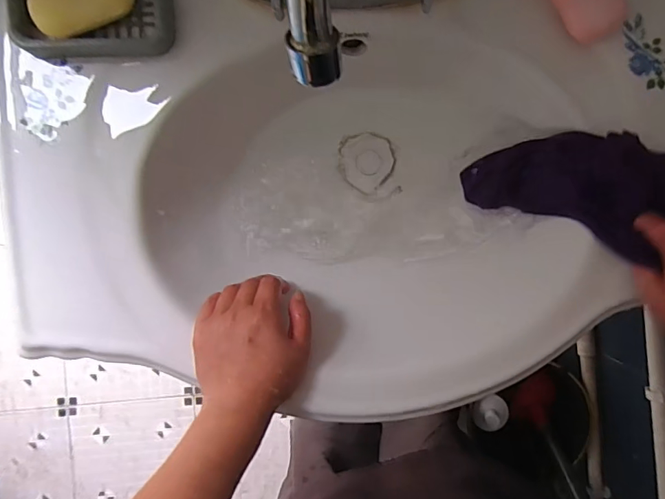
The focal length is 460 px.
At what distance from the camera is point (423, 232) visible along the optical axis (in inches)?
18.55

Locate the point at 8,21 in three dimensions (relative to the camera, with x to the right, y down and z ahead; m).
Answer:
(-0.242, -0.175, 0.390)

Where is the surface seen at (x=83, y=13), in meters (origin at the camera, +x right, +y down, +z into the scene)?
(-0.185, -0.181, 0.381)

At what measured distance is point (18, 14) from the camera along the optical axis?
1.270 ft

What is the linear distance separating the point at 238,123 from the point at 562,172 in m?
0.30

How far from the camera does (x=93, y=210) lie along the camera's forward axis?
40.8 centimetres

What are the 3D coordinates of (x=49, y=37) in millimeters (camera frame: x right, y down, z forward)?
(-215, -165, 392)

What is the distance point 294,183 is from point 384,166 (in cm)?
9.5

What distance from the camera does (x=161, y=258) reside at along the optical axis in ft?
1.38

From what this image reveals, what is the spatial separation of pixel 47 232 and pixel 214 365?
17.0 centimetres

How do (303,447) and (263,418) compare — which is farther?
(303,447)

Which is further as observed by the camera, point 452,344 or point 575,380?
point 575,380

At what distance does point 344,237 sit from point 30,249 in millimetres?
261

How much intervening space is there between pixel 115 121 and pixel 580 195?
394 mm

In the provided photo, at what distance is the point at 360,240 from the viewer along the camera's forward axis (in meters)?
0.48

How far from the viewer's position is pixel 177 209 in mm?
433

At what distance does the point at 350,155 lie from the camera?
18.81 inches

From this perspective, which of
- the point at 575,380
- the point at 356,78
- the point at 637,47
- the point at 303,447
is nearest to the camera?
the point at 637,47

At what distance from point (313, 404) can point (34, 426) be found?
1.09 meters

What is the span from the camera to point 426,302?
0.45 meters

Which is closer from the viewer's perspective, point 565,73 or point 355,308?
point 565,73

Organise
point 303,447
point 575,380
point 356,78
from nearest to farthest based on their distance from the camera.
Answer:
1. point 356,78
2. point 303,447
3. point 575,380

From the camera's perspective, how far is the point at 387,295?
45.6 centimetres
